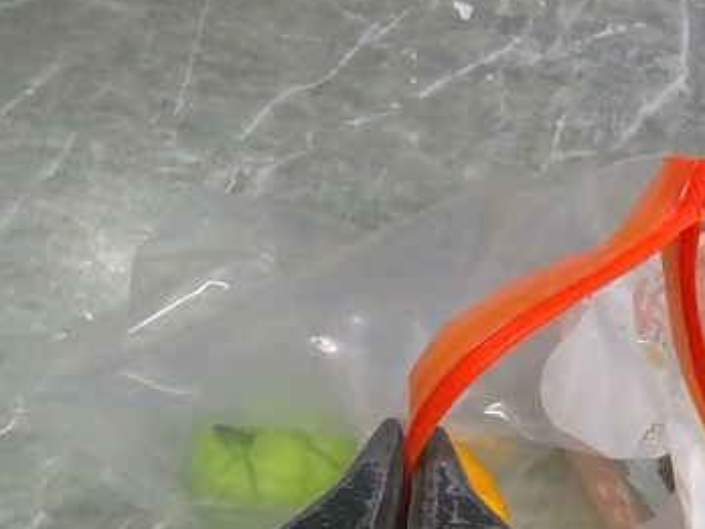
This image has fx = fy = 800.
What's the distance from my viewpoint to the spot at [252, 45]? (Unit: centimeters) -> approx. 44.8 centimeters
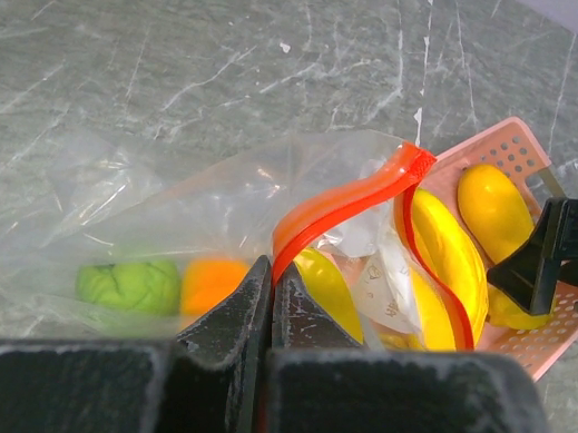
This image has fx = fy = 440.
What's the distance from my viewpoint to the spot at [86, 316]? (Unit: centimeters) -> approx. 33.4 centimeters
